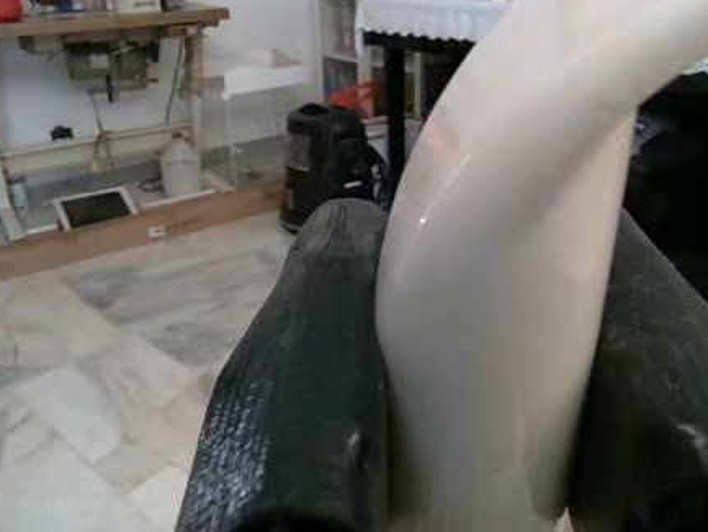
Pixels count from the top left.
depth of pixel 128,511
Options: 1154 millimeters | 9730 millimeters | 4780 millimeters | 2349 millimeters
1154 millimeters
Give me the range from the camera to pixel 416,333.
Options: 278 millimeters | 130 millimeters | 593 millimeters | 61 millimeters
61 millimeters
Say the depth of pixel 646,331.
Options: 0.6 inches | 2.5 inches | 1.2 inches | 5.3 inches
2.5 inches
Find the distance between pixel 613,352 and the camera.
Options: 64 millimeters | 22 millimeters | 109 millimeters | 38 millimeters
64 millimeters
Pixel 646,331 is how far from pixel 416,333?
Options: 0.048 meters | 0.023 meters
0.023 meters
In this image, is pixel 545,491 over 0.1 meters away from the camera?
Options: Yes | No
No
